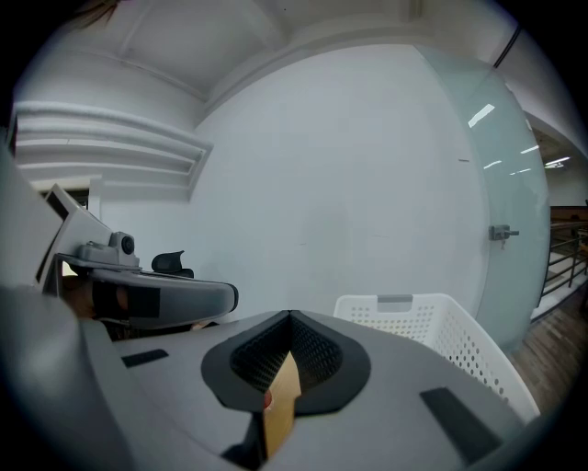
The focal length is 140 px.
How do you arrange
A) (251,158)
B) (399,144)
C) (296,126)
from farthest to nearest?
1. (251,158)
2. (296,126)
3. (399,144)

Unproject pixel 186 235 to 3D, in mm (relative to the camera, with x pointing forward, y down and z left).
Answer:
(1323, -54, 1163)

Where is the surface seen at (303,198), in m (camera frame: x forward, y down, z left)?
(0.813, -0.255, -0.068)

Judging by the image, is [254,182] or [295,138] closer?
[295,138]

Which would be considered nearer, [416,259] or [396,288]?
[416,259]

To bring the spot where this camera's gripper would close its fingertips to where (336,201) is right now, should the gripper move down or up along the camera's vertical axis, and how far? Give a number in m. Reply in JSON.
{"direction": "up", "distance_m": 0.270}

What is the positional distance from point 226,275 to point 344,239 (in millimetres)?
1039

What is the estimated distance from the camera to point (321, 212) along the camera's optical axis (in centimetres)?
78.4

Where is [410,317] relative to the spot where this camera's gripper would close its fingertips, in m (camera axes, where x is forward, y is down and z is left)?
(0.128, 0.121, -0.274)

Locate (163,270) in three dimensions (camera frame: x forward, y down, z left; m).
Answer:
(0.834, 0.232, 0.989)

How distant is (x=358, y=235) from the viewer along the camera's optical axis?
2.357 ft

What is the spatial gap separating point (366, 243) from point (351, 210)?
19.8 cm

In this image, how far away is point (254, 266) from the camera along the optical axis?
1.03 m

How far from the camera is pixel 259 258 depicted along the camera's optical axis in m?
1.00

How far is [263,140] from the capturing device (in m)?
0.86

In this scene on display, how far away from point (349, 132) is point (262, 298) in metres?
1.29

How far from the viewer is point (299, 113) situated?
0.74 m

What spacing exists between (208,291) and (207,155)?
1.57m

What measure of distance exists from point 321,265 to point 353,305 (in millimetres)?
537

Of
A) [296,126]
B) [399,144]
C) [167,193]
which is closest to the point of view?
[399,144]

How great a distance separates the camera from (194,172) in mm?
1225

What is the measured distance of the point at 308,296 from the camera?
2.907ft

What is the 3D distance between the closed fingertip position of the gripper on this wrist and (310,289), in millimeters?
820

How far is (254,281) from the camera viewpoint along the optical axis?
105.5 centimetres

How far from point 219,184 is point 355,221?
3.656 ft

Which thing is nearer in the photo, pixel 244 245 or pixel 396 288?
pixel 396 288

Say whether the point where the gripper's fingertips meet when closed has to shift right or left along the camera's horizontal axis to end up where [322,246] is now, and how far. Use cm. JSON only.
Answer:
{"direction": "right", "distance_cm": 18.2}
